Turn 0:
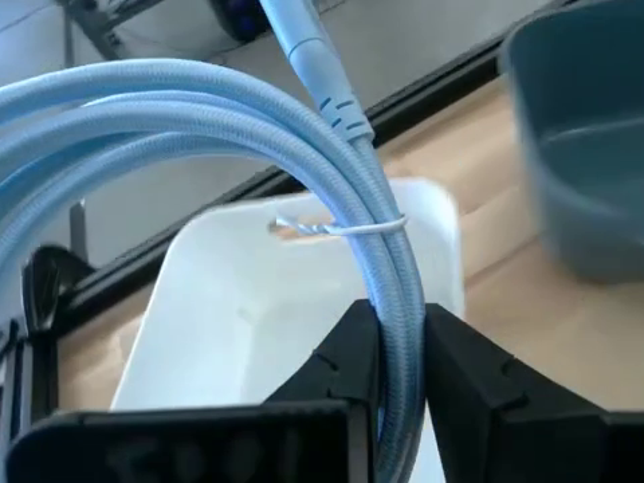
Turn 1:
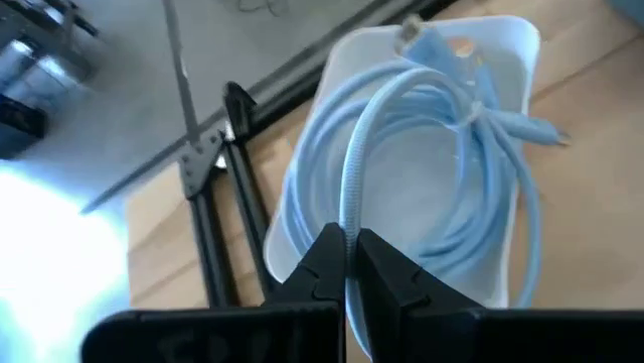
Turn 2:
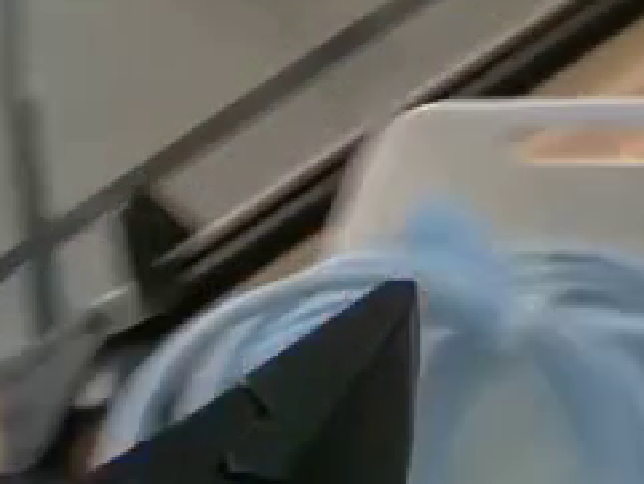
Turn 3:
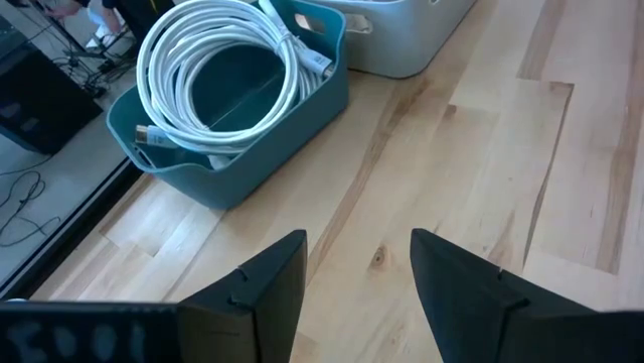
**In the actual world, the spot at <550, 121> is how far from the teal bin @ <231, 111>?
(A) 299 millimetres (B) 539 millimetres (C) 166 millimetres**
A

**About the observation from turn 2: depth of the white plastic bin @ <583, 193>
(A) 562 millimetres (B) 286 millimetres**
B

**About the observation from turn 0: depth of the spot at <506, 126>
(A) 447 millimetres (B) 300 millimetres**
B

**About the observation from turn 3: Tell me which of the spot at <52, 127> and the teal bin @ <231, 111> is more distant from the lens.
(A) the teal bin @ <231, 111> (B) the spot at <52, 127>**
B

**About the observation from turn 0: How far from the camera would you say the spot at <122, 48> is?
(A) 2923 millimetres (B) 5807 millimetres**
A

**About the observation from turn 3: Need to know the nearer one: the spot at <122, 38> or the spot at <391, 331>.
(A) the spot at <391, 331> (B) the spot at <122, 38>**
A

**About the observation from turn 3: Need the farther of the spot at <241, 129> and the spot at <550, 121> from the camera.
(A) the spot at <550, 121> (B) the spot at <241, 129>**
B

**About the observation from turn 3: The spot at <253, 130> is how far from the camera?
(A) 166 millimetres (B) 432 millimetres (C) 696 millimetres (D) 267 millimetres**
D

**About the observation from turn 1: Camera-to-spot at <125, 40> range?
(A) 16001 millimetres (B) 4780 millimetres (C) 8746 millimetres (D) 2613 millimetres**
D

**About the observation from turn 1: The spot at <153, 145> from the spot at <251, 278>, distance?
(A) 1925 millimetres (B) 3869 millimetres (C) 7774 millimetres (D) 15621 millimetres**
A

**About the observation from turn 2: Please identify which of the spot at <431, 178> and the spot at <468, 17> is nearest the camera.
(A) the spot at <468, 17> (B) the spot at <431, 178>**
B

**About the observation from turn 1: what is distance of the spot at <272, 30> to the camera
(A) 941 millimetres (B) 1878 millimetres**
B

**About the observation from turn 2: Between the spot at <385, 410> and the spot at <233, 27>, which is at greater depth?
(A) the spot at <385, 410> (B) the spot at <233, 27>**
B

